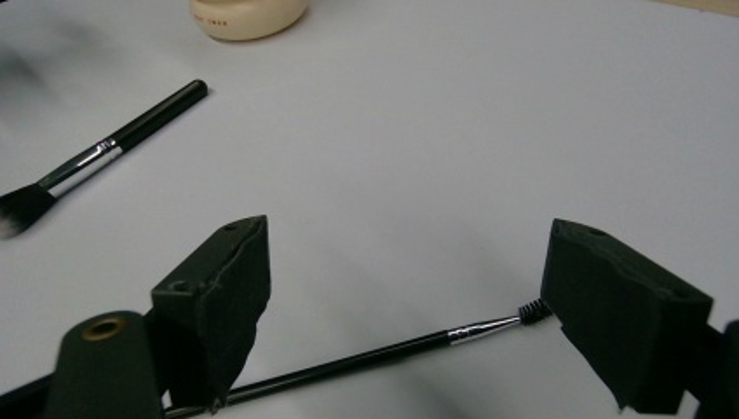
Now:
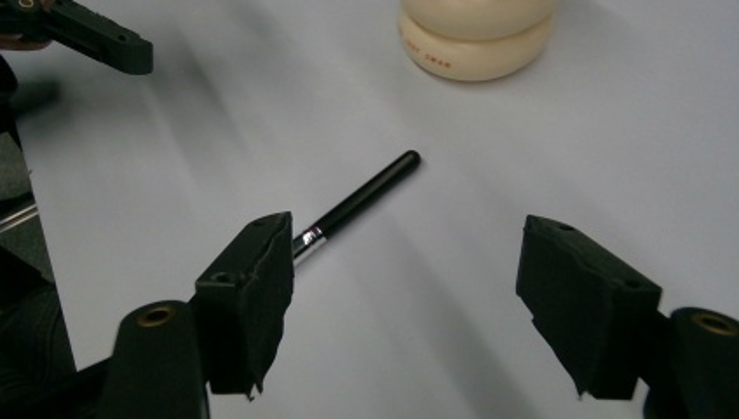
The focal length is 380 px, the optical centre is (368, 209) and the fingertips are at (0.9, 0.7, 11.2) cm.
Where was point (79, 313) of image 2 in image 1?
out of view
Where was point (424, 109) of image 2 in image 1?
[215, 62]
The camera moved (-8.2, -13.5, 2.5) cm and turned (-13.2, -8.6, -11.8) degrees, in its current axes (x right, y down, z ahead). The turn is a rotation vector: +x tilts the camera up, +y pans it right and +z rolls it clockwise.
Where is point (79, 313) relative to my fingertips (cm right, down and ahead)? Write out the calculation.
In image 1: out of view, so can't triangulate
Depth by eye ≈ 21.9 cm
Right of the camera ≈ -16.9 cm
Down from the camera ≈ 6.1 cm
Offset = (right, down, depth) - fingertips = (-16.9, 6.1, 21.9) - (0.9, 0.7, 11.2) = (-17.8, 5.4, 10.7) cm
Would the fingertips close on that exact spot? no
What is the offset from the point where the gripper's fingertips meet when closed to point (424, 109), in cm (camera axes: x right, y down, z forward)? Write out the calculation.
In image 1: (215, 62)
Lens distortion: small
Without the rotation = (215, 62) rotated by (13.2, 8.6, 11.8) degrees = (307, -67)
Parallax in y = -67 - 109 = -176 px
Pixels from centre = -67 - 209 = -276 px
Depth = (focal length * move down - pixels from centre * move ahead) / parallax = (380 * (-13.5) - (-276) * 2.5) / (-176) = (-5130 - (-690)) / (-176) = -4440 / (-176) = 25.2 cm
Right of the camera = (x - centre x) * depth / focal length = (424 - 368) * 25.2 / 380 = 3.7 cm
Down from the camera = (y - centre y) * depth / focal length = (109 - 209) * 25.2 / 380 = -6.6 cm
Offset = (right, down, depth) - fingertips = (3.7, -6.6, 25.2) - (0.9, 0.7, 11.2) = (2.8, -7.3, 14.0) cm
Would the fingertips close on that exact spot? no
